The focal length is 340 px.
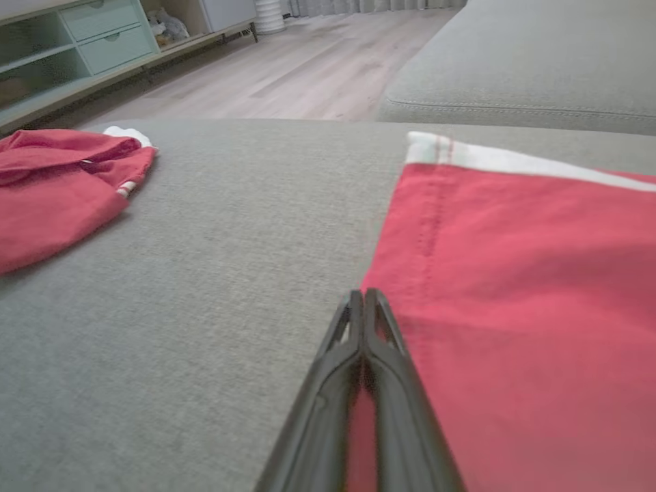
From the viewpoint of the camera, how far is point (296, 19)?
342.0 centimetres

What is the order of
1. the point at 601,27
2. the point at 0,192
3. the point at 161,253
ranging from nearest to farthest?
1. the point at 161,253
2. the point at 0,192
3. the point at 601,27

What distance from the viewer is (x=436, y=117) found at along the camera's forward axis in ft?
1.52

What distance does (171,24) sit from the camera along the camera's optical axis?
2.30 meters

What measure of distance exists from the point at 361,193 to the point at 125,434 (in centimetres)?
17.0

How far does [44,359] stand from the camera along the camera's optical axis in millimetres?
165

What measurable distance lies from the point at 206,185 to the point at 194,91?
1979mm

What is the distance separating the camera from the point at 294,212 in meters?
0.21

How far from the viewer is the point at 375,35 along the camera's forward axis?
2.39 metres

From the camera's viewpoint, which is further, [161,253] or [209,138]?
[209,138]

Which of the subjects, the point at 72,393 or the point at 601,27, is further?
the point at 601,27

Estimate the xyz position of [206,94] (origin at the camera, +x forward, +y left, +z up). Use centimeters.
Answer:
(188.7, 63.0, 78.9)

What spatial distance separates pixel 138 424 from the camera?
0.13 meters

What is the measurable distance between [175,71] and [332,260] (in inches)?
107.46

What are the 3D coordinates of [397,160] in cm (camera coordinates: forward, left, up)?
(24.9, -5.1, 6.2)

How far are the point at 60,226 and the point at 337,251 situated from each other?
0.18 meters

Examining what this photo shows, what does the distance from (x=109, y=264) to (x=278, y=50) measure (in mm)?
2638

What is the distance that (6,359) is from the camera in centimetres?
17.1

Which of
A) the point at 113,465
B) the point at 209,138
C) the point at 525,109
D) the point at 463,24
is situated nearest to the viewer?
the point at 113,465

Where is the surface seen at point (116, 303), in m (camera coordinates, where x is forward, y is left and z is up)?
(0.182, 0.109, -0.030)

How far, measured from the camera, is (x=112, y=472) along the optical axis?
12.0 cm

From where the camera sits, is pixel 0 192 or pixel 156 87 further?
pixel 156 87

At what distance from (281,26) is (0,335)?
3.38 m
